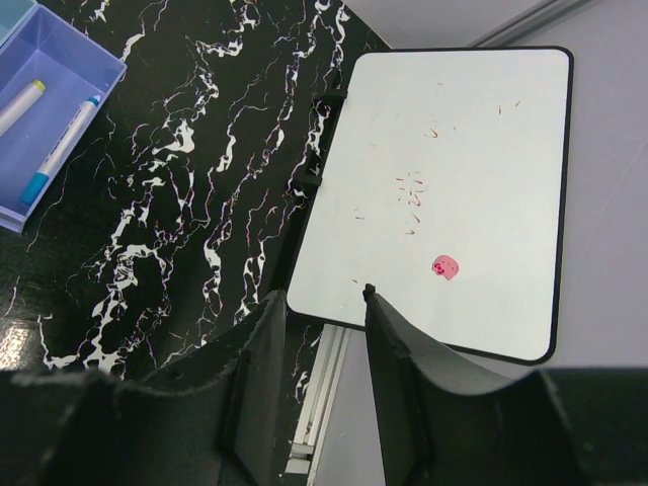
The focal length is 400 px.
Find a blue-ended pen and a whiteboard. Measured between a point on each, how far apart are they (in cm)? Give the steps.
Blue-ended pen: at (55, 159), depth ~ 36.5 cm
Whiteboard: at (443, 169), depth ~ 49.4 cm
Offset across the image ~ 39.9 cm
Depth offset = 49.4 - 36.5 = 12.9 cm
Straight-line distance = sqrt(offset across the image**2 + depth offset**2) = sqrt(39.9**2 + 12.9**2) = 41.9 cm
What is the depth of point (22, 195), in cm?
35.3
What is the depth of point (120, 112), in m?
0.419
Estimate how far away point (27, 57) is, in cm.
36.8
